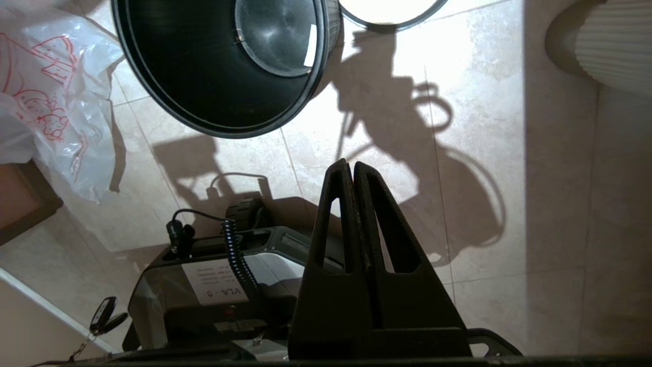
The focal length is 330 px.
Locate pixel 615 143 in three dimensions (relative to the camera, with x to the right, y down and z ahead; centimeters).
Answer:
(57.9, -8.0, 64.5)

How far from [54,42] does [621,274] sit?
1.34 meters

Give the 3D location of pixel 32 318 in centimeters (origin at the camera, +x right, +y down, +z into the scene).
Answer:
(-85.8, 39.5, 96.5)

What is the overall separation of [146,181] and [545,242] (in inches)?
37.08

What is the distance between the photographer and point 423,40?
1.958 ft

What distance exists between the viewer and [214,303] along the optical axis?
1.897 feet

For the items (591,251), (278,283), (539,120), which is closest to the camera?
(278,283)

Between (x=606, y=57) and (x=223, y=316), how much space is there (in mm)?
708

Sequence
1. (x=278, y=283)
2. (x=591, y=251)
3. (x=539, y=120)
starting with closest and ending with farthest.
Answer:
(x=278, y=283) → (x=539, y=120) → (x=591, y=251)

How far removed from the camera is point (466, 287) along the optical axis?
82.4 centimetres

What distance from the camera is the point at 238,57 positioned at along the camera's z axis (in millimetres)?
616

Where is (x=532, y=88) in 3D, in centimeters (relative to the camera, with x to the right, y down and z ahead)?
(39.2, -18.0, 61.5)

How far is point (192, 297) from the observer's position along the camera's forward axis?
577 millimetres

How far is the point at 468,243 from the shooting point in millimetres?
770

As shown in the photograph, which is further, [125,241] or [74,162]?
[125,241]

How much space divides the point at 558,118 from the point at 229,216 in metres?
0.68

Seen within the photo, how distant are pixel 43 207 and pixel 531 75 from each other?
1110 mm

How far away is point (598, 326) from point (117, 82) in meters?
1.29

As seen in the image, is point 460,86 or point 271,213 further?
point 271,213

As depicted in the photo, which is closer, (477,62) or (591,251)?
(477,62)

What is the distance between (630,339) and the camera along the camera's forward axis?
85.0cm

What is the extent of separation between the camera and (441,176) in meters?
0.71

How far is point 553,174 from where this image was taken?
0.68m
